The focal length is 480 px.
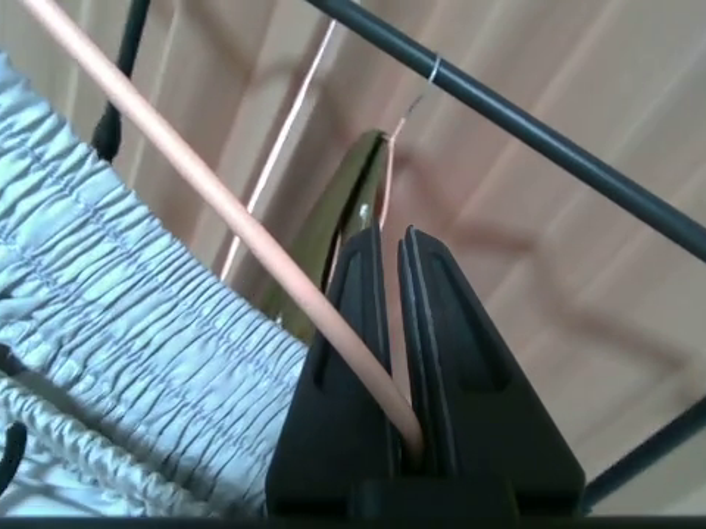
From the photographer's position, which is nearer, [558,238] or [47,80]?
[558,238]

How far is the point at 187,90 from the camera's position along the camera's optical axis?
69.1 cm

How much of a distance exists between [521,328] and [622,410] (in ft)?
0.646

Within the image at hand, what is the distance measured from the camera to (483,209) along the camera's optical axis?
0.630 metres

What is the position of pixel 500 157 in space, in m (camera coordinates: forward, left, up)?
(0.589, -0.183, 0.132)

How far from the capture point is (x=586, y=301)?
2.073 ft

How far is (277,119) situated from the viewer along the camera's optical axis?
65.6 cm

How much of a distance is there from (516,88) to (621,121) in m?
0.123

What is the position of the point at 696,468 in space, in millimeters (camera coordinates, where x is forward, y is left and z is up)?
(708, -518, -307)

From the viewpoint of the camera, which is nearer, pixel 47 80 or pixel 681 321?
pixel 681 321

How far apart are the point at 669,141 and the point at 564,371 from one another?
33.8 centimetres

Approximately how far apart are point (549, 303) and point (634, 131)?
0.242 m

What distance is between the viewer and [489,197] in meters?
0.619

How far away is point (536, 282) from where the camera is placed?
2.139 feet

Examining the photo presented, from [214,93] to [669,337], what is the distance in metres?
0.698

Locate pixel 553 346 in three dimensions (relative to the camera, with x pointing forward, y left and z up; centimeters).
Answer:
(67.9, -28.7, -11.7)

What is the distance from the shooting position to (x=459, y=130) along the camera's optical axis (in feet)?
1.945

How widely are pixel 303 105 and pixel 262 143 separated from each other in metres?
0.096

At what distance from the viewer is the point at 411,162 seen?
0.635 meters

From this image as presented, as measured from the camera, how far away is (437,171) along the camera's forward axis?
0.626m

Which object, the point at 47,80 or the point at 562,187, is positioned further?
the point at 47,80
